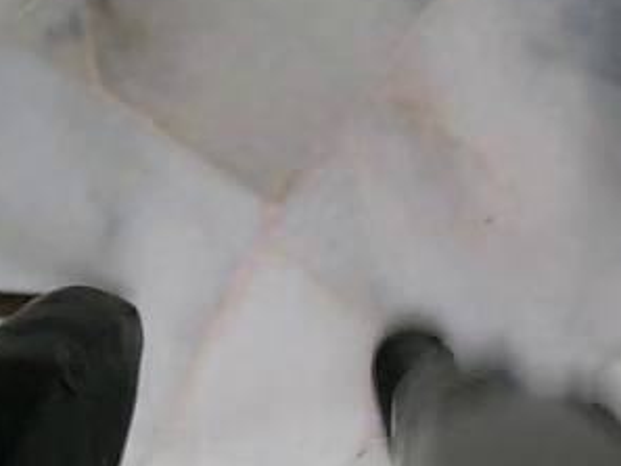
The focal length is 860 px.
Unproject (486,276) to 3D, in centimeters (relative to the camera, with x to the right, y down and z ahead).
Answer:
(13.0, 3.3, 60.9)

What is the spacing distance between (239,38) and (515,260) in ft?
0.86

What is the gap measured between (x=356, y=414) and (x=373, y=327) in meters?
0.07

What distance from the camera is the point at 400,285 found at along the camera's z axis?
61.4cm

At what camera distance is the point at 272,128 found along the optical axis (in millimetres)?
627

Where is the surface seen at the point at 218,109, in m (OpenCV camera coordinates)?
(-0.066, -0.090, 0.631)

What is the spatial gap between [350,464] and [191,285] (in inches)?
6.95

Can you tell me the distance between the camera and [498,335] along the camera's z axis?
23.87 inches

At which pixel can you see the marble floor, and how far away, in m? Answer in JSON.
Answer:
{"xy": [375, 42], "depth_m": 0.623}

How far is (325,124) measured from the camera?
624mm

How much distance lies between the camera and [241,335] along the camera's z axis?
62.1cm

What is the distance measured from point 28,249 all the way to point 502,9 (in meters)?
0.39

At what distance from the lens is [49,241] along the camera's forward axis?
0.64 m

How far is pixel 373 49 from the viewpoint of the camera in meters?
0.62

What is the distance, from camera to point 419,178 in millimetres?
616
